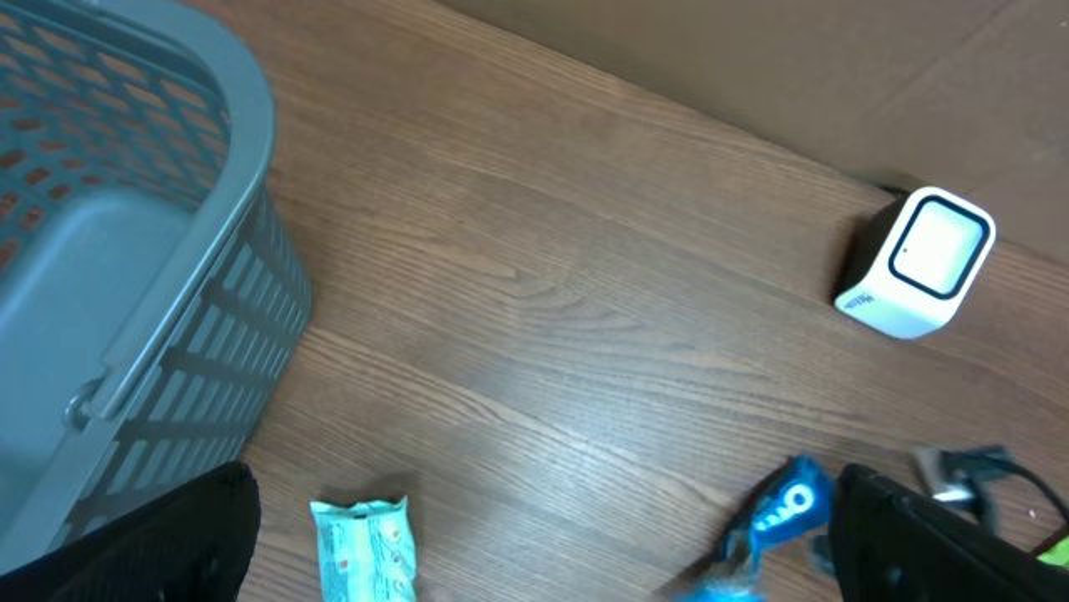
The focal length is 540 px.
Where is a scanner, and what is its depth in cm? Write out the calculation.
Location: (919, 265)
Endpoints: (879, 331), (951, 195)
Apparent size = √((951 - 879)² + (331 - 195)²) = 154 px
True size ≈ 14.1 cm
Distance from the camera = focal length · true size / apparent size = 540 · 14.1 / 154 = 49.4 cm
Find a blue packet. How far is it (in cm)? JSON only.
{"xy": [777, 509], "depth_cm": 46.1}
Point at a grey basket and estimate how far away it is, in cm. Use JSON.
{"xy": [136, 251], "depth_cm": 47.2}
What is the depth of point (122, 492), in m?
0.25
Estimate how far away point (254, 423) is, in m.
0.45
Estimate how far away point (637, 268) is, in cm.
53.9
